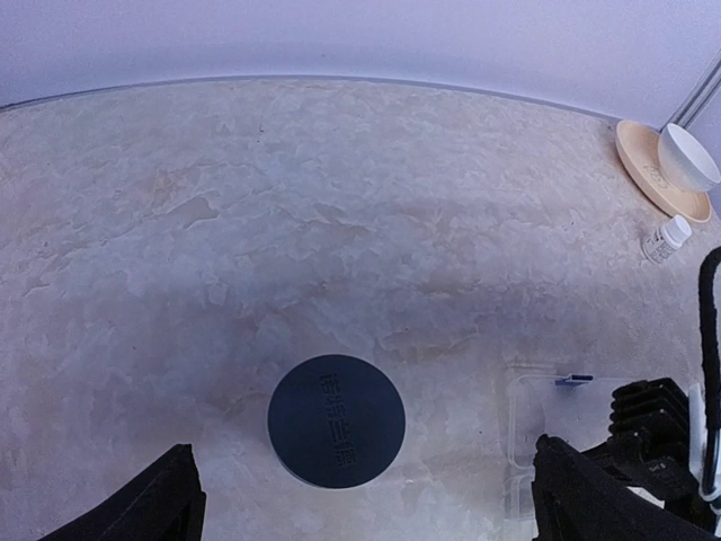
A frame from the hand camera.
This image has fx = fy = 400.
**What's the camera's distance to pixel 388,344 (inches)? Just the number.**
10.8

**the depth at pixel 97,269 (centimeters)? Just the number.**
25.8

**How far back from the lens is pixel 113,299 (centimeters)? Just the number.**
25.0

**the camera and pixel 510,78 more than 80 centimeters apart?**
No

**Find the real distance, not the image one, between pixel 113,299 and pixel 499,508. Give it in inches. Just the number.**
12.1

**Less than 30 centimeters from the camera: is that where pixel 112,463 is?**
Yes

